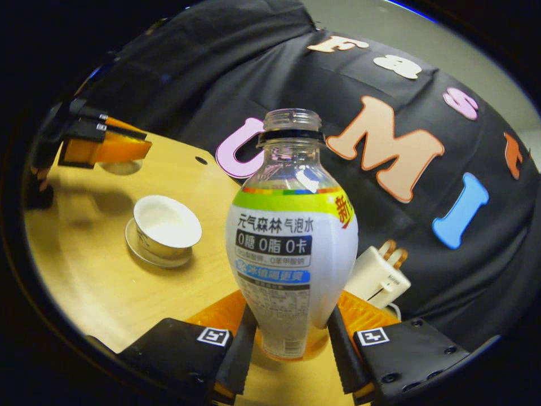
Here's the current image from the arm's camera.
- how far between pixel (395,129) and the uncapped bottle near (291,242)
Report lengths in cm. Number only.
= 71.4
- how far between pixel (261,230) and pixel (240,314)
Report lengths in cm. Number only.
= 7.0
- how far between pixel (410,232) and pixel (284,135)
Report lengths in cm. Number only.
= 68.3
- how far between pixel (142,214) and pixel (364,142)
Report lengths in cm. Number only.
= 68.8
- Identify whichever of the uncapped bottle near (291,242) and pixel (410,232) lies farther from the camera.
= pixel (410,232)
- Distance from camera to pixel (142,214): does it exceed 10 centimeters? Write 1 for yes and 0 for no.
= 1
